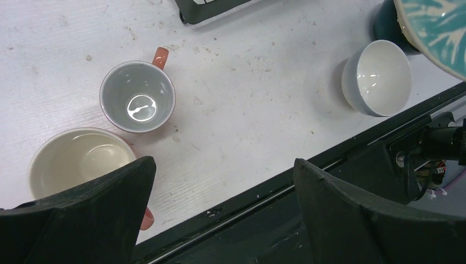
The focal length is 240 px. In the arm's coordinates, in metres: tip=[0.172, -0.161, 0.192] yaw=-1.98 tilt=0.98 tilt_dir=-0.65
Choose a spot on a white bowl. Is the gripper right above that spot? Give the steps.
White bowl: at (376, 78)
Where the gripper would land: (182, 154)
Gap right in the picture ≈ 0.320 m
Gap up in the picture ≈ 0.130 m
Picture right, in the arm's axes = (cos(yaw), sin(yaw)) = (cos(-1.98), sin(-1.98)) = (-0.398, -0.917)
Picture up, in the arm's axes = (-sin(yaw), cos(yaw)) = (0.917, -0.398)
Move = gap right × picture right + gap up × picture up = 0.320 × (-0.398, -0.917) + 0.130 × (0.917, -0.398) = (-0.008, -0.345) m
Target = tip + move = (0.172, -0.161) + (-0.008, -0.345) = (0.164, -0.506) m
Distance to move = √((-0.008)² + (-0.345)²) = 0.345 m
Lined up (within 0.02 m)? 0.345 ≥ 0.02, so no
